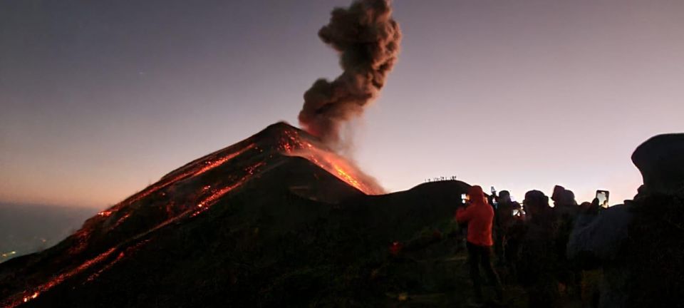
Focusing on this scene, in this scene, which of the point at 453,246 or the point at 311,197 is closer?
the point at 453,246

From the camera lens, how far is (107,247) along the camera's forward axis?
21672 mm

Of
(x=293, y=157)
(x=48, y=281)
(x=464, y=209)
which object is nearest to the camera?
(x=464, y=209)

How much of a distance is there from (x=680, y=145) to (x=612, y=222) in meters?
2.55

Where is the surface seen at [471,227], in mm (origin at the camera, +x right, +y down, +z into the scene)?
(2757, 1557, 8734)

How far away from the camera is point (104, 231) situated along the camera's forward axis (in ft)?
76.6

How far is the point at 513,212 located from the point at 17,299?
20.3 m

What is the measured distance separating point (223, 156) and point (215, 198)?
358 inches

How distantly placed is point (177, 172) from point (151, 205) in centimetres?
993

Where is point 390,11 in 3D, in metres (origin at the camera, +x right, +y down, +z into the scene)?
(5.17, -15.29, 44.06)

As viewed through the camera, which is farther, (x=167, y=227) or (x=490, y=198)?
(x=167, y=227)

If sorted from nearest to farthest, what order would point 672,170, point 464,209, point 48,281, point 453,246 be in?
point 672,170
point 464,209
point 453,246
point 48,281

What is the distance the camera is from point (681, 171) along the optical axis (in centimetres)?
721

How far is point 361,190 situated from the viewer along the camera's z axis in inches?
1110

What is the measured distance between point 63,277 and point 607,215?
2116 cm

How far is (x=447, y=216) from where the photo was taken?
20688 mm

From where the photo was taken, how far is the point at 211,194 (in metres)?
24.9

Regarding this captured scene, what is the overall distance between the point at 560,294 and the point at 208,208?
1836 cm

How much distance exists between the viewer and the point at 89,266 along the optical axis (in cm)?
1888

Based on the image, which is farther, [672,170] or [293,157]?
[293,157]

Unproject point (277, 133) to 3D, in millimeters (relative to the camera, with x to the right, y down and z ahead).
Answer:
(-5495, -1730, 34906)

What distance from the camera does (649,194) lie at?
658 centimetres

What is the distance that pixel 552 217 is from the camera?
452 inches
